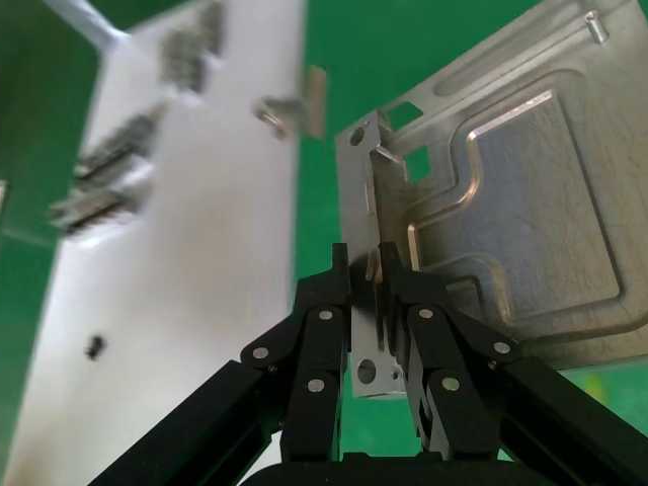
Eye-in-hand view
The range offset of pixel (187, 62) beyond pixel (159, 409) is 0.168 m.
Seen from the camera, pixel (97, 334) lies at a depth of 0.553 m.
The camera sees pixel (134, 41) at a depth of 0.749 m.
